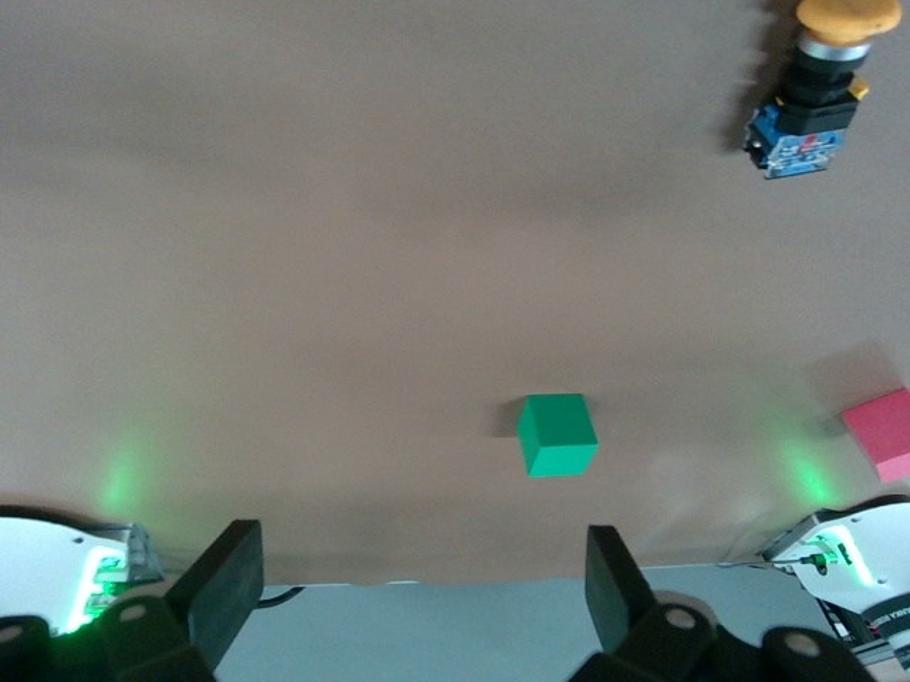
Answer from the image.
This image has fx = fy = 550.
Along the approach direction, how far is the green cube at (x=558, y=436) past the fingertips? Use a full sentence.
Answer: The along-axis distance from the fingertips to the green cube at (x=558, y=436) works out to 11 in.
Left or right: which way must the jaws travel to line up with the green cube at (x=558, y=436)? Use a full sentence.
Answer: In this image, the green cube at (x=558, y=436) sits on the gripper's right.
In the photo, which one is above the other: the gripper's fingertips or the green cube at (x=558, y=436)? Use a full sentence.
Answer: In the photo, the green cube at (x=558, y=436) is above the gripper's fingertips.
